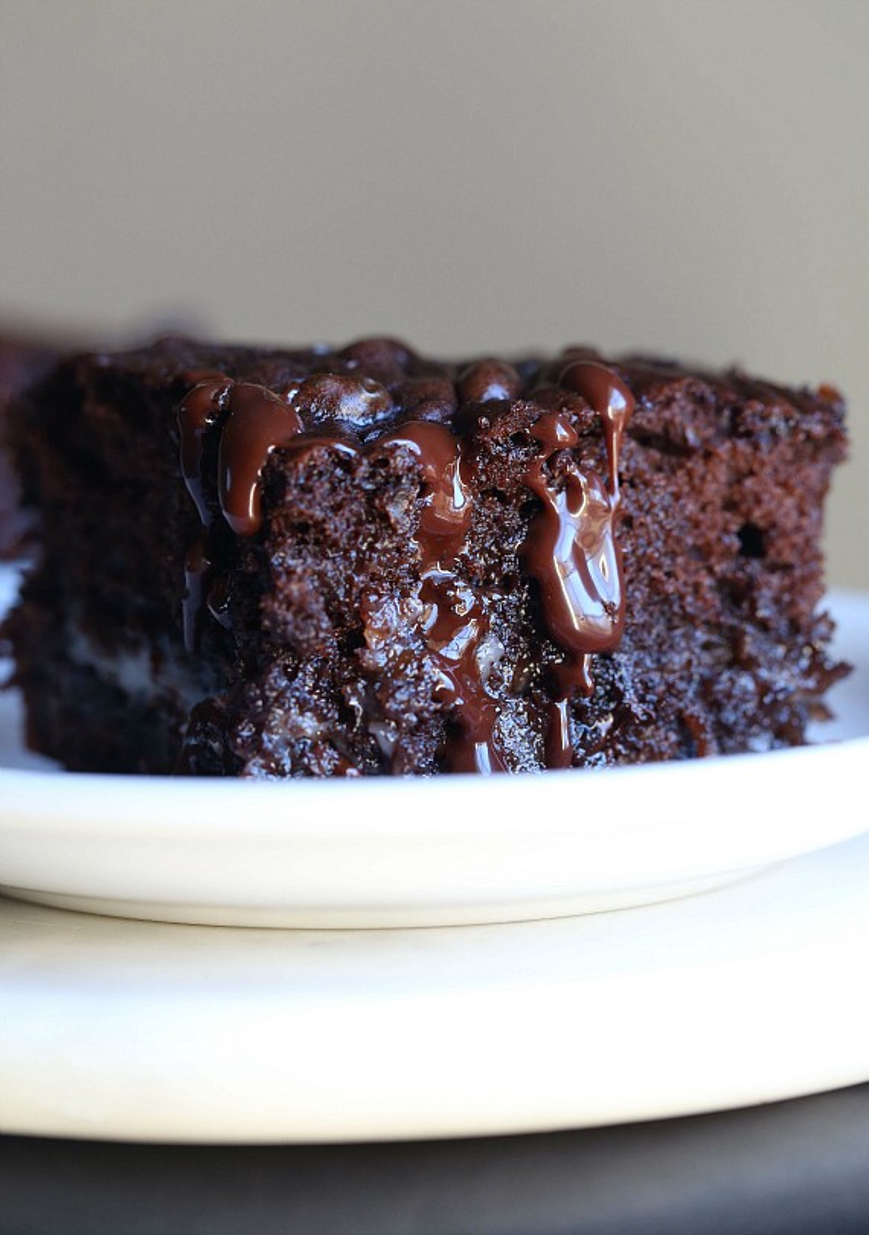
Query: how wide the chocolate glaze drip at 577,540 is?
Result: 0.010m.
Query: So how long's the chocolate chip at 342,400?
Result: 0.011m.
Query: How long is the chocolate glaze drip at 577,540, as best you can tell?
Result: 0.044m.
Query: I want to know how far the chocolate chip at 342,400 is from the camera.
Result: 0.235m.
